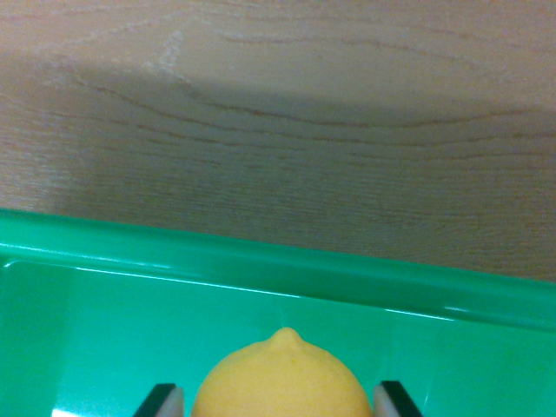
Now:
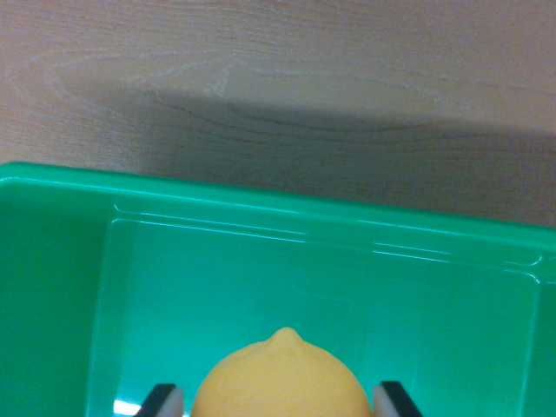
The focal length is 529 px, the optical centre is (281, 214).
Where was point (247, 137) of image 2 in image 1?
[210, 136]
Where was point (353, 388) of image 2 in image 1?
moved
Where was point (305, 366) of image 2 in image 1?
moved
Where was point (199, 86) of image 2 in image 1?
[138, 58]
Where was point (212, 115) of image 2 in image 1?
[158, 101]
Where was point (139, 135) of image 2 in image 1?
[49, 132]
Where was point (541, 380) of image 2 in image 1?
out of view
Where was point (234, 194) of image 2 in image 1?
[154, 245]
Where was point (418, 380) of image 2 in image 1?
out of view
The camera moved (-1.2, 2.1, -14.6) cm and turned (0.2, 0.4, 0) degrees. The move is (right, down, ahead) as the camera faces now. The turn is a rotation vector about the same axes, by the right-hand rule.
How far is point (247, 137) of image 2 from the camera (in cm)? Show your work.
Same point in image 1: (210, 136)
Lens distortion: small
Without the rotation = (210, 136) rotated by (-0.2, -0.4, 0) degrees = (206, 138)
Shift in x = 206 - 247 = -41 px
Pixels from centre = 206 - 281 = -75 px
Depth = (focal length * move right - pixels from centre * move ahead) / shift = (529 * (-1.2) - (-75) * (-14.6)) / (-41) = (-634.8 - 1095) / (-41) = -1729.8 / (-41) = 42.2 cm
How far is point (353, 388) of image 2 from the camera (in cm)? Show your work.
Same point in image 1: it moved, so can't triangulate
Estimated depth: about 13.9 cm
